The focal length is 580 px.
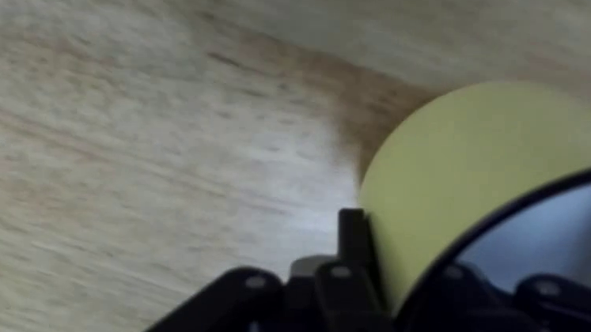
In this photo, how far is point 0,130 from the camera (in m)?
0.21

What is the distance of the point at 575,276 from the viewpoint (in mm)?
186

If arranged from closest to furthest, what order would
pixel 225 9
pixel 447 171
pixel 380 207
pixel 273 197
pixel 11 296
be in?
1. pixel 447 171
2. pixel 380 207
3. pixel 225 9
4. pixel 273 197
5. pixel 11 296

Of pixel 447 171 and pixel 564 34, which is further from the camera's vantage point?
pixel 564 34

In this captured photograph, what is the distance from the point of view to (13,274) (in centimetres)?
23.5

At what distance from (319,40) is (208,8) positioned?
3.6 cm

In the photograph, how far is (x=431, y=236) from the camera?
0.12m

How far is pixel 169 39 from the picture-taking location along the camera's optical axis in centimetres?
18.8

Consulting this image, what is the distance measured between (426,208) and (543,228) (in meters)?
0.08

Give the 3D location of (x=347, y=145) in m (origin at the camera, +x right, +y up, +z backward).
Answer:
(0.018, 0.007, -0.198)

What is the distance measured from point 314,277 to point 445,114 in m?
0.07

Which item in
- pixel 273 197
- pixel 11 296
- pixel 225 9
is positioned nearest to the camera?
pixel 225 9

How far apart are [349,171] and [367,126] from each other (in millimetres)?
18

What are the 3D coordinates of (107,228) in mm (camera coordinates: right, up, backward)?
(-73, -24, -221)

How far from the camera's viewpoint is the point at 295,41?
0.18 metres

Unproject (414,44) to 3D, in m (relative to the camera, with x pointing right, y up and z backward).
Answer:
(0.037, 0.037, -0.182)

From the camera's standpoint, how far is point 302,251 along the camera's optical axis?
0.22 metres

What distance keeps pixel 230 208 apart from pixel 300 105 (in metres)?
0.05

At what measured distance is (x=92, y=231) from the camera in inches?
8.73

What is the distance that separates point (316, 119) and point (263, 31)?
0.03 metres

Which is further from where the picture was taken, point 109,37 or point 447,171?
point 109,37

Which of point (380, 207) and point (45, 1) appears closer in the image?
point (380, 207)

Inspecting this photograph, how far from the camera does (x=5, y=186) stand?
21.7 cm
